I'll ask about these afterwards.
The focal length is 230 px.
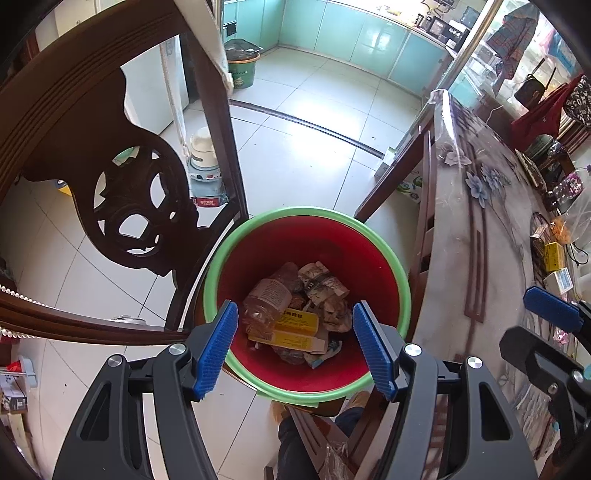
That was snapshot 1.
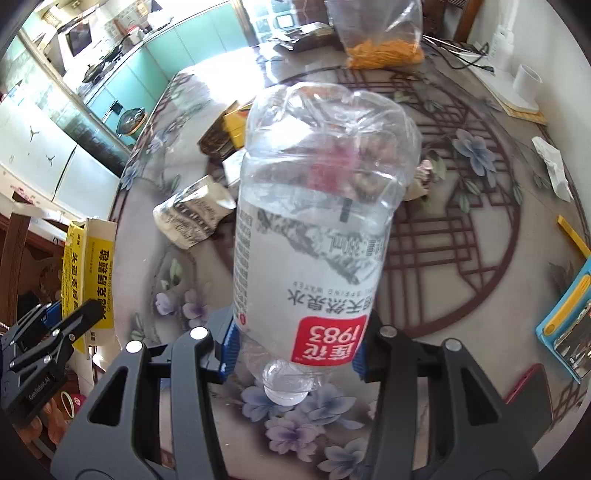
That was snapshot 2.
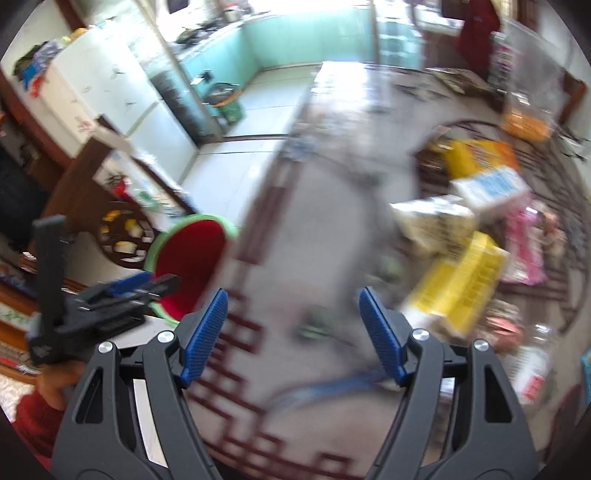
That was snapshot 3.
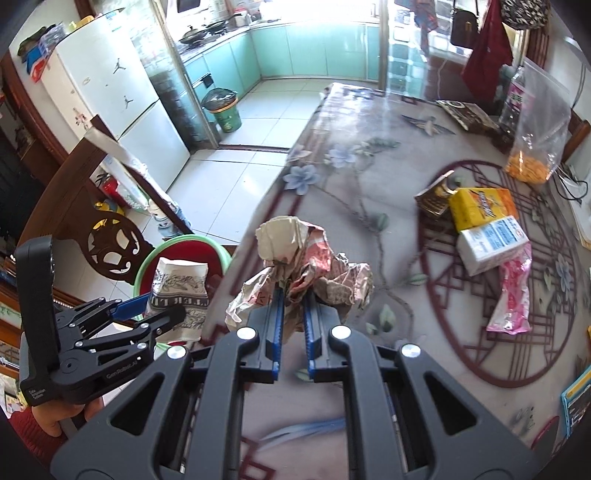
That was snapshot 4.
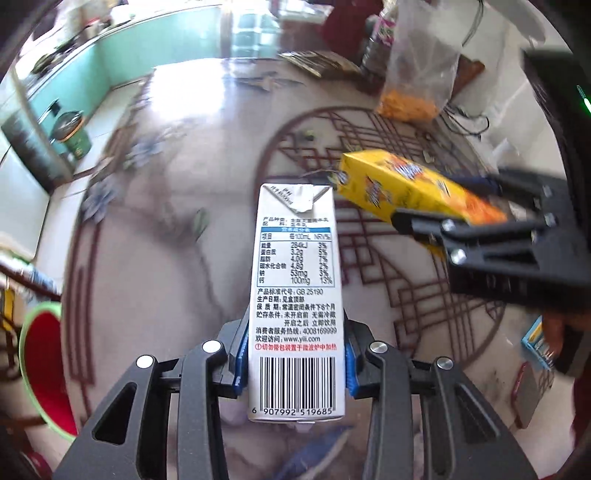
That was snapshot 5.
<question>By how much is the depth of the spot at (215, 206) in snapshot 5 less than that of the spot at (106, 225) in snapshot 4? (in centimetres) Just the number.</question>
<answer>20.1</answer>
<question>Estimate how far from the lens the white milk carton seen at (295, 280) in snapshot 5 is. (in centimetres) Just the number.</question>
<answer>9.1</answer>
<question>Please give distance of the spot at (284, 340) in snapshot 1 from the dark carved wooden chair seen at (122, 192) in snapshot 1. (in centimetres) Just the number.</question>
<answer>34.1</answer>
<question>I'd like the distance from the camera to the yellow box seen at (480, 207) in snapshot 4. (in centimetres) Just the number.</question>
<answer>24.0</answer>
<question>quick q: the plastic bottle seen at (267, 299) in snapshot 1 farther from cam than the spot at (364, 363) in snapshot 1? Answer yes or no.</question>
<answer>Yes</answer>
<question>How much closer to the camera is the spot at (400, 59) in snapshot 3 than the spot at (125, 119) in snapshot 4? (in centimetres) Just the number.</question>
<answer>23.5</answer>
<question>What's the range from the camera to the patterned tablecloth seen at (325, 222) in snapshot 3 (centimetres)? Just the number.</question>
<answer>29.6</answer>
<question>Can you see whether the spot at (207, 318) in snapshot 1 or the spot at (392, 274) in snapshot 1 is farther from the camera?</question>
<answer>spot at (392, 274) in snapshot 1</answer>
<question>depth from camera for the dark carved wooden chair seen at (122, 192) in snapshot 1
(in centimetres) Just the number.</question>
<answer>19.7</answer>
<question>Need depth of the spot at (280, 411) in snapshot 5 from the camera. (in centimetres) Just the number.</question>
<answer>6.6</answer>
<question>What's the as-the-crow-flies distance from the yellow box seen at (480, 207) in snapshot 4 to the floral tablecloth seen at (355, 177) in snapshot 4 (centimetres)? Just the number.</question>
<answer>20.8</answer>
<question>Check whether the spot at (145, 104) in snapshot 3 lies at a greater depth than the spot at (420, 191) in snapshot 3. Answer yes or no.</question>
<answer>Yes</answer>
